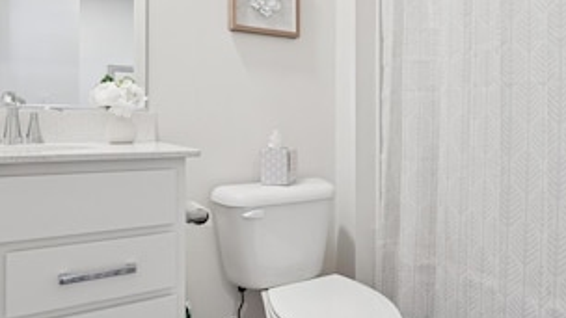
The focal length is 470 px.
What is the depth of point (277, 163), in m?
1.678
